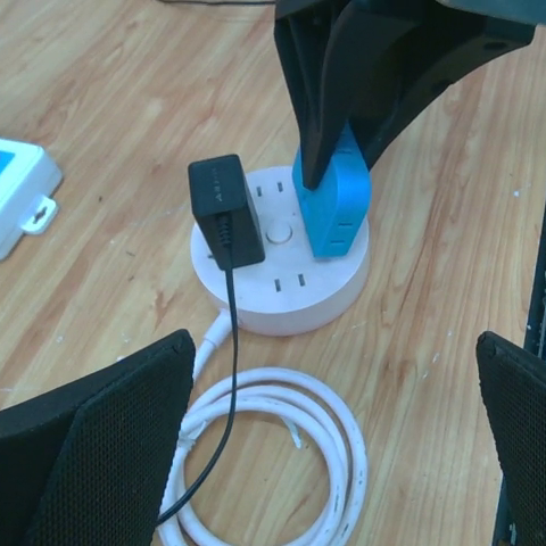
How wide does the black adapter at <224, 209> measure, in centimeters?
It's about 2.7 cm across.
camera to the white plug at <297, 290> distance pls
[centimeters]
Looks like 25.5 cm.
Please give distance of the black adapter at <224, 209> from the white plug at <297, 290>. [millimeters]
Looks like 59 mm.
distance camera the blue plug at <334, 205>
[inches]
Close to 8.8 in.
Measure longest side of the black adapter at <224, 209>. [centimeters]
Roughly 5.7 cm.
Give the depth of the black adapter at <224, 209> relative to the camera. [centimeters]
21.9 cm from the camera.
